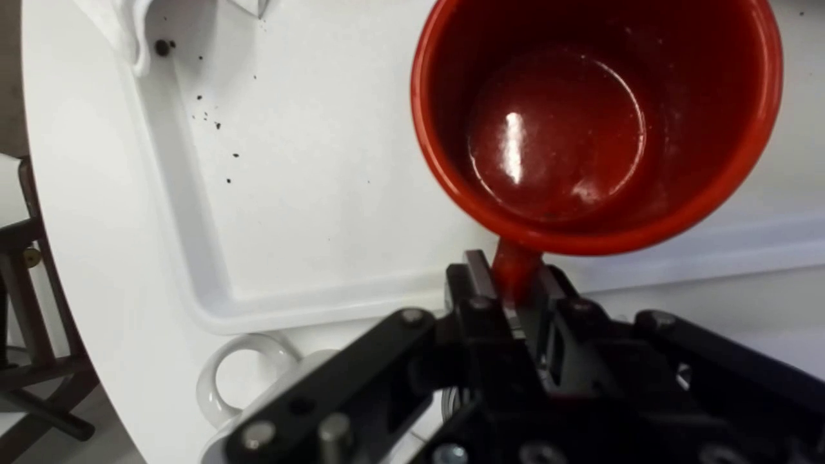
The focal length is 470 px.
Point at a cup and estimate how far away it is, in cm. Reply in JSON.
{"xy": [595, 136], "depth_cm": 17.2}
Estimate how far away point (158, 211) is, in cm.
31.6
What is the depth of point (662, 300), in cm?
25.9
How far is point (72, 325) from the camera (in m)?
0.889
